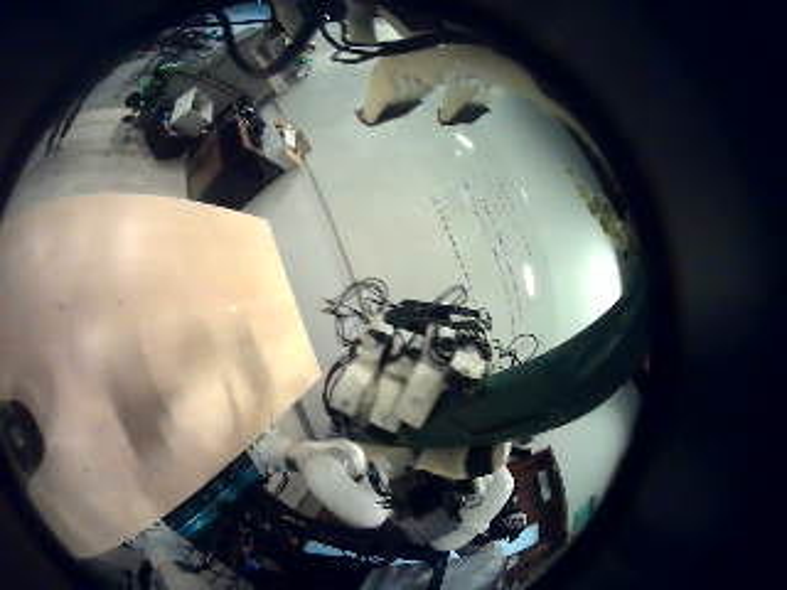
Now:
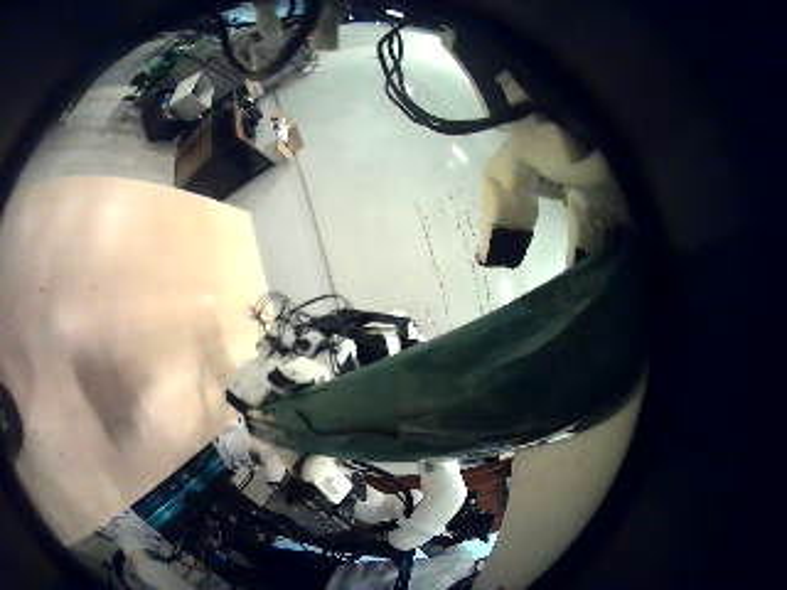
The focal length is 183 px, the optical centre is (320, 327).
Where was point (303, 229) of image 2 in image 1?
[321, 233]
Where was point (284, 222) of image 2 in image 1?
[301, 228]
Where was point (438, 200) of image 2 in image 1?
[454, 190]
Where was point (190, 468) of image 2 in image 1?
[224, 477]
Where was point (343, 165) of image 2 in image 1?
[353, 166]
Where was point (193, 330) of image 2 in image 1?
[221, 340]
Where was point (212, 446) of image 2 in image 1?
[246, 454]
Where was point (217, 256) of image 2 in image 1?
[240, 265]
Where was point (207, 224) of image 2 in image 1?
[228, 235]
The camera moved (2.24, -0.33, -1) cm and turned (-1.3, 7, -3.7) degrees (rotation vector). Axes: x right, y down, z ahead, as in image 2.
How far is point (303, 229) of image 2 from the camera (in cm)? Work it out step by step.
In image 1: (321, 233)
Lens distortion: small
With the camera's turn undone = (321, 233) rotated by (1.3, -7, 3.7) degrees = (305, 227)
Shift in x = 305 - 303 = 2 px, too small to triangulate
Estimated depth: about 112.2 cm
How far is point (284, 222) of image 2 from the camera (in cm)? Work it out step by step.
In image 1: (301, 228)
Lens distortion: too large to triangulate
Estimated depth: about 115.6 cm
